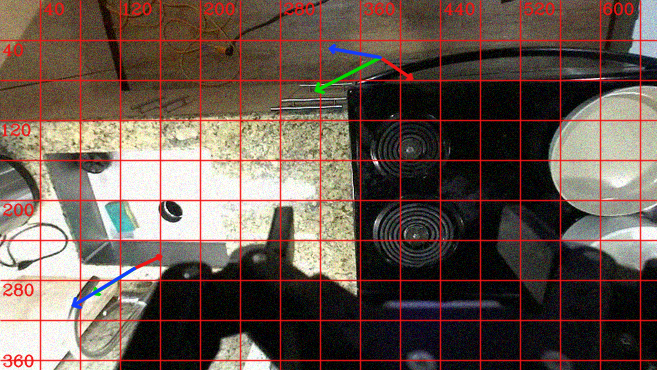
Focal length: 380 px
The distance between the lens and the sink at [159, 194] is 53 inches.
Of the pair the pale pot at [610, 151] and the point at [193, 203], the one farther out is the point at [193, 203].
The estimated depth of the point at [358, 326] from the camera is 3 inches.
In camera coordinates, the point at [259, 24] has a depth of 69 inches.
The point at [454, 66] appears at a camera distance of 38 inches.
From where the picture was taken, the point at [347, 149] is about 39 inches away.
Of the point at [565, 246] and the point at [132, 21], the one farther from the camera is the point at [132, 21].
